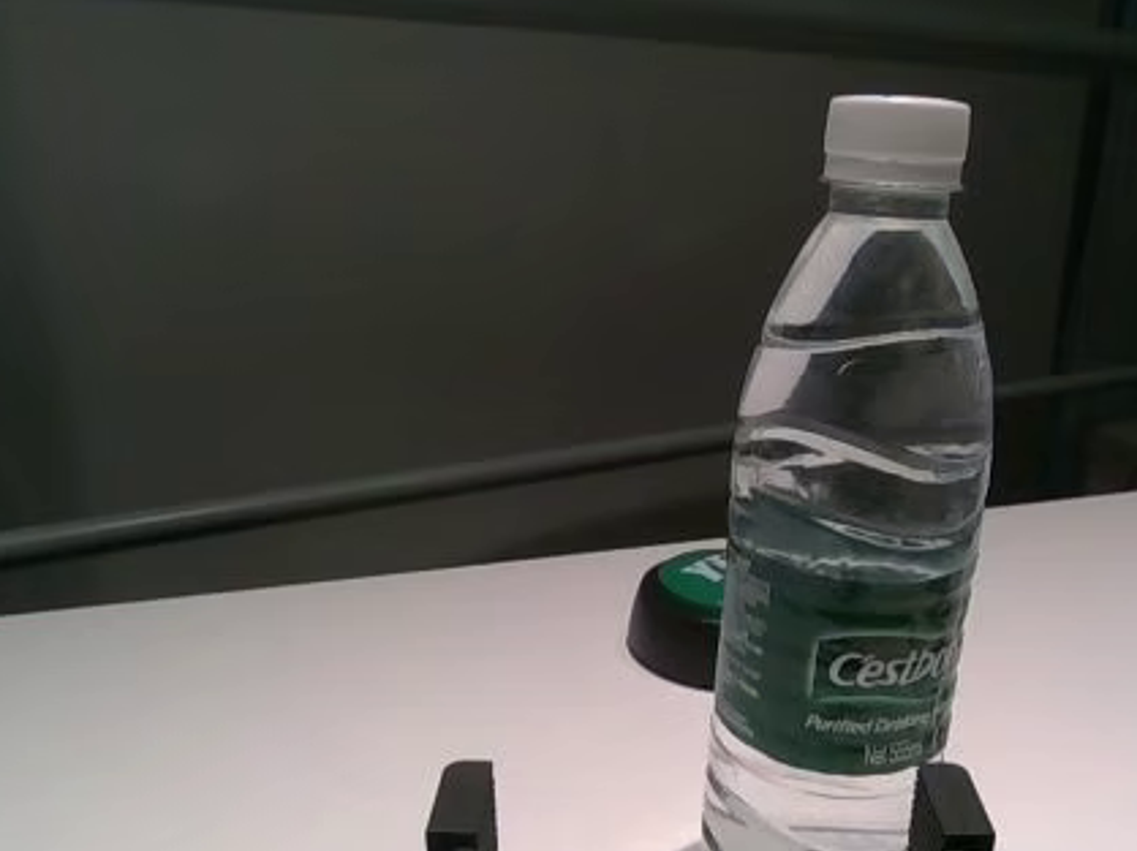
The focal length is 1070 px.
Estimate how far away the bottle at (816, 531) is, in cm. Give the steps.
Physical size ~ 6.2 cm
Edges: (730, 522), (974, 549)
Size in the image = sqrt((974 - 730)**2 + (549 - 522)**2) = 245 px
Depth = focal length * physical size / size in the image = 1070 * 6.2 / 245 = 27.1 cm
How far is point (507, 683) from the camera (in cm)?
45.1
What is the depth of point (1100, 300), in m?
1.33
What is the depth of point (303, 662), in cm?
46.3
